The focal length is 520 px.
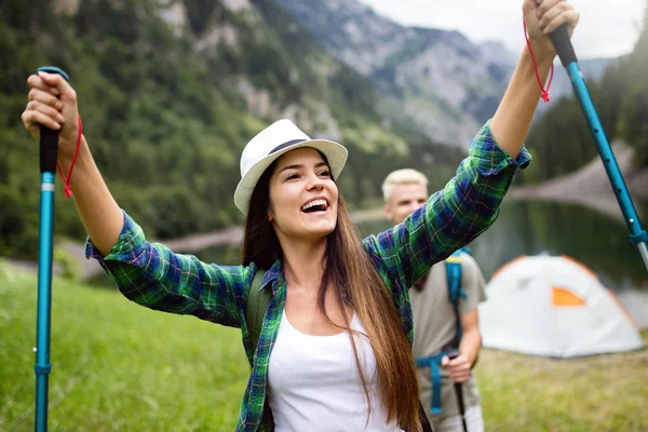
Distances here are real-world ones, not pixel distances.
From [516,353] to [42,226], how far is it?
29.3ft

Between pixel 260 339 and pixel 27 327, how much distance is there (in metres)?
7.28

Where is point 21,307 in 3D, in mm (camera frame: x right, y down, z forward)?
(-5053, 1522, 8656)

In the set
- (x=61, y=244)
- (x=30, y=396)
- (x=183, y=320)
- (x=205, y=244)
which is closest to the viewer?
(x=30, y=396)

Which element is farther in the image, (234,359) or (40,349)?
(234,359)

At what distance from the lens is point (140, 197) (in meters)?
70.0

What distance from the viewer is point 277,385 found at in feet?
5.63

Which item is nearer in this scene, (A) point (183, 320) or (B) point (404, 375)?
(B) point (404, 375)

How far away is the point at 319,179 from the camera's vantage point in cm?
190

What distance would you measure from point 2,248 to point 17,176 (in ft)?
54.7

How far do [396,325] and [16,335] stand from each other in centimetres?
687

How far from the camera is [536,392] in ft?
21.9

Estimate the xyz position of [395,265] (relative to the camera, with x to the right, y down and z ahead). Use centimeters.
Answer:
(26, 18, 188)

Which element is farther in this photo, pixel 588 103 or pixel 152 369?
pixel 152 369

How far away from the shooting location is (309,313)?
183 centimetres

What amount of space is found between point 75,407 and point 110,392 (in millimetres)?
654

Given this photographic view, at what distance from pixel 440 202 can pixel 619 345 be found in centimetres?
868

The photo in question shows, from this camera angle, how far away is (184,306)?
6.11ft

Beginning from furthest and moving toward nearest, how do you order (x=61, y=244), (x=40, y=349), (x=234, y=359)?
(x=61, y=244)
(x=234, y=359)
(x=40, y=349)

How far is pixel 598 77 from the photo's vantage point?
7444 centimetres

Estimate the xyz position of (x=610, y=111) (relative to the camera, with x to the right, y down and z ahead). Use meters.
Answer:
(36.15, -13.14, 65.44)

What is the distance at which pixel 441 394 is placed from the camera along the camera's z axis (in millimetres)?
3109

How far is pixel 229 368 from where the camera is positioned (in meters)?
7.39
